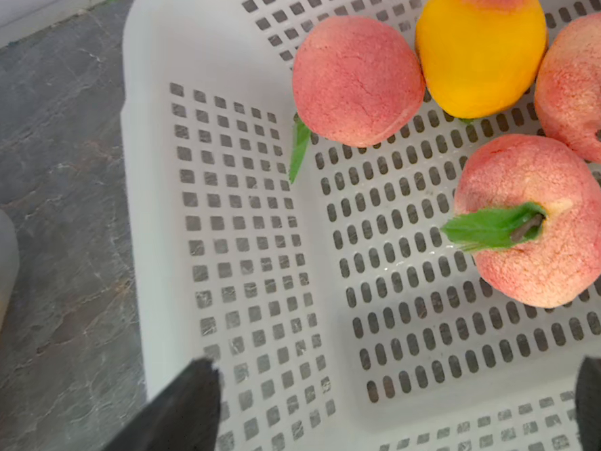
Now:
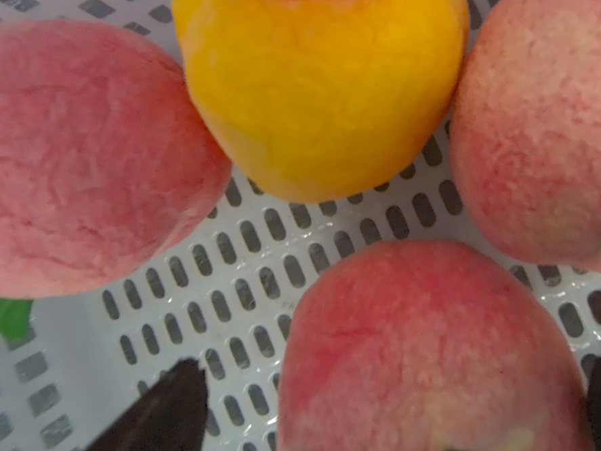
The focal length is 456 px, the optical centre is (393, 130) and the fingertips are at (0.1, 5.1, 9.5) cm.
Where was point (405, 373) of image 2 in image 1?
[518, 163]
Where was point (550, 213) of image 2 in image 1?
[580, 95]
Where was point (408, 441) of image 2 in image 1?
[516, 188]
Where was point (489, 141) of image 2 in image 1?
[556, 71]
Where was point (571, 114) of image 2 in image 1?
[589, 55]
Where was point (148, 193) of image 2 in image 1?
[400, 90]
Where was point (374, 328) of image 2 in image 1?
[507, 149]
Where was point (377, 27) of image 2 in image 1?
[515, 23]
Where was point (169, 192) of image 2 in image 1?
[407, 93]
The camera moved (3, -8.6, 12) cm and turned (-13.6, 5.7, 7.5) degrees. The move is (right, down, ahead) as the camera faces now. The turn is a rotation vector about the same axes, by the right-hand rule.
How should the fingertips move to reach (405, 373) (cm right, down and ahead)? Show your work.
Same point in image 1: (518, 163)
Lens distortion: small
With the camera's turn undone = (518, 163) rotated by (13.6, -5.7, -7.5) degrees = (468, 41)
Shift in y = 41 − 373 = -332 px
Pixels from centre = 41 − 130 = -89 px
Depth = (focal length × move down − pixels from centre × move ahead) / shift = (456 × (-8.6) − (-89) × 12) / (-332) = (-3921.6 − (-1068)) / (-332) = -2853.6 / (-332) = 8.6 cm
Right of the camera ≈ 0.2 cm
Down from the camera ≈ 4.3 cm
From the fingertips = (right, down, depth) − fingertips = (0.2, 4.3, 8.6) − (0.1, 5.1, 9.5) = (0.1, -0.8, -0.9) cm
Between the fingers? maybe
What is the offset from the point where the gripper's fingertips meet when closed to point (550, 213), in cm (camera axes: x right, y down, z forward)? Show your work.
Same point in image 1: (580, 95)
Lens distortion: small
With the camera's turn undone = (580, 95) rotated by (13.6, -5.7, -7.5) degrees = (524, -37)
Shift in y = -37 − 213 = -250 px
Pixels from centre = -37 − 130 = -167 px
Depth = (focal length × move down − pixels from centre × move ahead) / shift = (456 × (-8.6) − (-167) × 12) / (-250) = (-3921.6 − (-2004)) / (-250) = -1917.6 / (-250) = 7.7 cm
Right of the camera = (x − centre x) × depth / focal length = (550 − 393) × 7.7 / 456 = 2.7 cm
Down from the camera = (y − centre y) × depth / focal length = (213 − 130) × 7.7 / 456 = 1.4 cm
From the fingertips = (right, down, depth) − fingertips = (2.7, 1.4, 7.7) − (0.1, 5.1, 9.5) = (2.6, -3.7, -1.8) cm
Between the fingers? no
